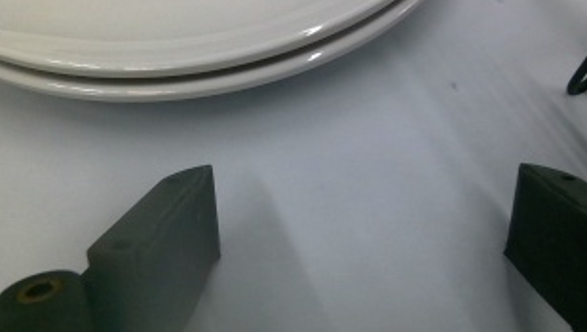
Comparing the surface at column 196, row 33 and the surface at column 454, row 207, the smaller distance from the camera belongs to the surface at column 454, row 207.
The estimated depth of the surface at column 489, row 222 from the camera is 0.104m.
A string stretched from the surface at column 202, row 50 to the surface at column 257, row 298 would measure 0.063m.
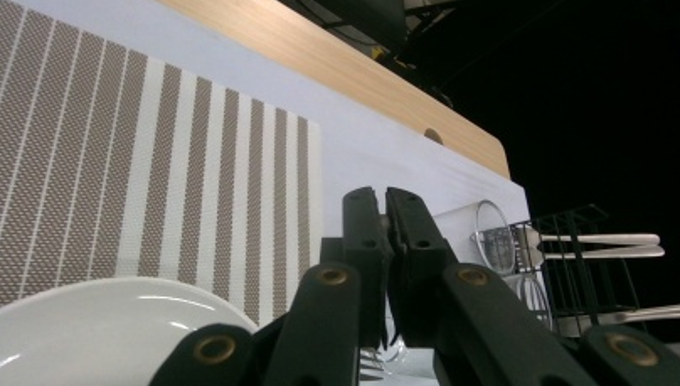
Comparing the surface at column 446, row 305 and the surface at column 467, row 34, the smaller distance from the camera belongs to the surface at column 446, row 305.
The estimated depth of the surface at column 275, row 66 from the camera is 0.333m.
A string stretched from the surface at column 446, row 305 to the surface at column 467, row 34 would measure 1.710m.
